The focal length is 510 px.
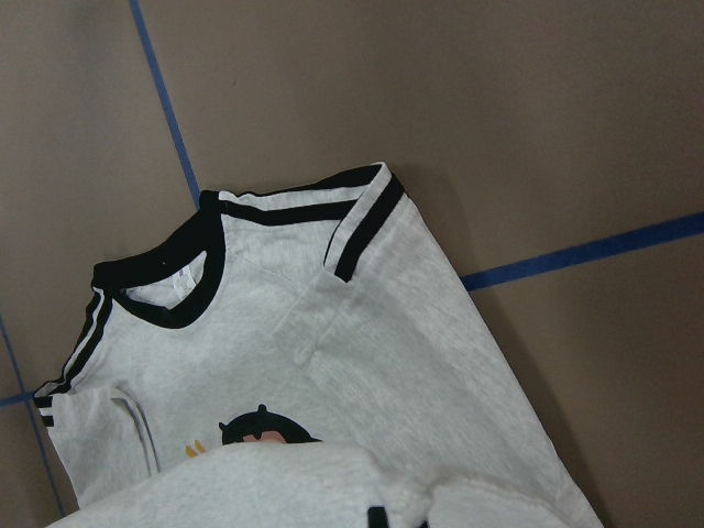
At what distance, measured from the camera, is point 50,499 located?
630 mm

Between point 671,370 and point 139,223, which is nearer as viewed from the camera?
point 671,370

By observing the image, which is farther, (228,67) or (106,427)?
(106,427)

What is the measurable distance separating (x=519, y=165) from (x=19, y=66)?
1.680 ft

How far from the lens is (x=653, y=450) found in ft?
0.89

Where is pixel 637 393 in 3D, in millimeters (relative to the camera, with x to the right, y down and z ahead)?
(151, 70, 270)

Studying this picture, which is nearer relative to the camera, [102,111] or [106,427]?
[102,111]

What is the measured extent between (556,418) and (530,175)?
0.463 ft

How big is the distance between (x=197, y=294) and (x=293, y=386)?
0.375ft

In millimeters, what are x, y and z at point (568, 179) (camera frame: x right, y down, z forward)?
(114, -44, 270)

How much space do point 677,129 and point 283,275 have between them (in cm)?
25.8

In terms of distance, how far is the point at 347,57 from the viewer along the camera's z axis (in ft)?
1.07

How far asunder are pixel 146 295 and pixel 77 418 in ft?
0.54

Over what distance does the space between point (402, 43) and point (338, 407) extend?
250mm

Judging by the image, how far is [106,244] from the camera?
48.7 centimetres

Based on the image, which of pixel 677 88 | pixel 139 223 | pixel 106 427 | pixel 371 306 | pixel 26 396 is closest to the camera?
pixel 677 88

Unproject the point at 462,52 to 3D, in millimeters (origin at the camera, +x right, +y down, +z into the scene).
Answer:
(62, -119, 288)

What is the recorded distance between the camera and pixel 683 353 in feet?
0.84

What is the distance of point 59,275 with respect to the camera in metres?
0.54

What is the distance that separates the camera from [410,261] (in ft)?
1.01

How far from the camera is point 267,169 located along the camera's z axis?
371 millimetres

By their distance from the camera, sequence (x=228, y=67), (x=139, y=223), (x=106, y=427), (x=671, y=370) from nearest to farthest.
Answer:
(x=671, y=370) < (x=228, y=67) < (x=139, y=223) < (x=106, y=427)

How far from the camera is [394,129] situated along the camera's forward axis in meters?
0.32
